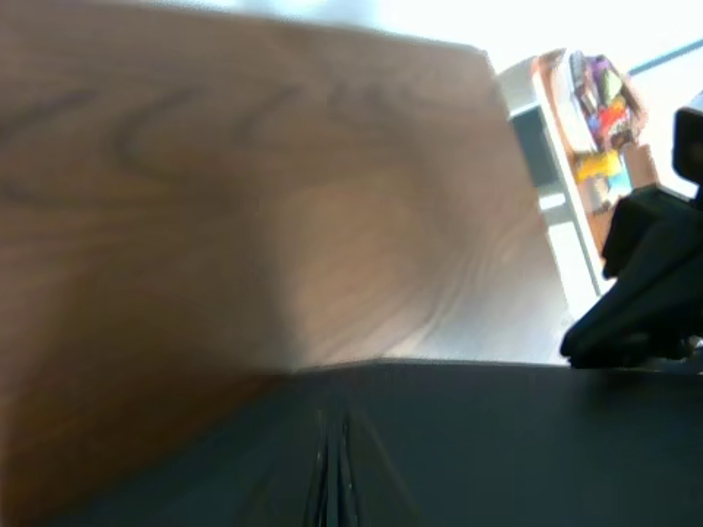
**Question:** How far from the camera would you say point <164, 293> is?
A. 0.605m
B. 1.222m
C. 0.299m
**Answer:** C

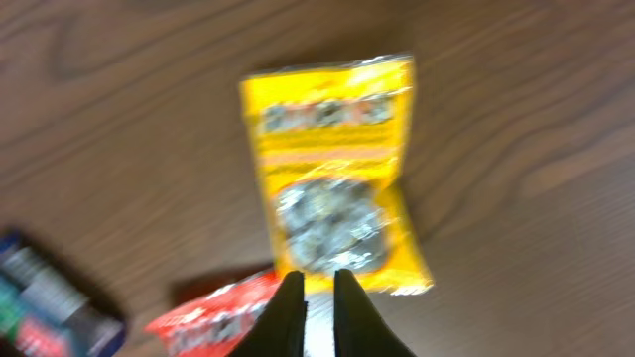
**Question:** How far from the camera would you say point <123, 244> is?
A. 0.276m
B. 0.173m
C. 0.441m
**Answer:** A

